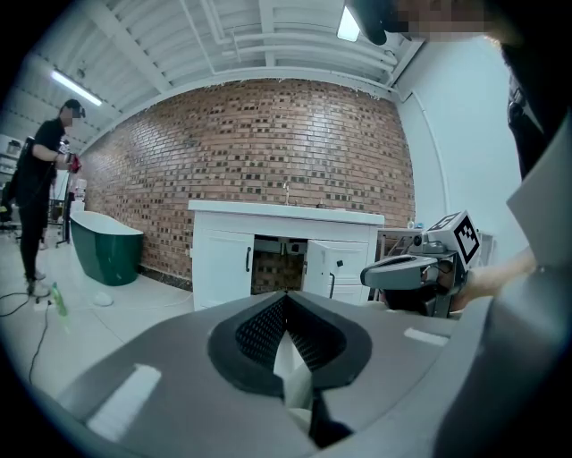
Input: Nearer to camera: the surface at [200, 163], or the surface at [239, 215]?
Output: surface at [239, 215]
Input: Compute the norm of the vector from the surface at [239, 215] to the surface at [221, 173]. Measure in cm. Roughly is fine. Leave out the unit.
Output: 75
Input: If I'm looking through this camera, how far away is the surface at [221, 173]? Measure in cm. Roughly is fine. Leave out the unit.
Output: 113
Input: Please verify whether the lens is less than 200 cm from the surface at [231, 156]. (yes/no)
Output: yes
Input: Can you tell how far the surface at [385, 247] is from the camera? Measure in cm. Roughly is fine. Leave out the unit.
Output: 110
Input: If you stretched a string from the surface at [231, 115] straight to the surface at [385, 247], how long would it be? Measure in cm. Roughly is fine. Leave out the unit.
Output: 205
Input: the depth at the surface at [235, 180]? Measure in cm. Roughly is fine. Leave out the unit.
Output: 112
Input: what is distance of the surface at [231, 115] to the camera
Measure in cm. Roughly is fine. Leave out the unit.
Output: 113
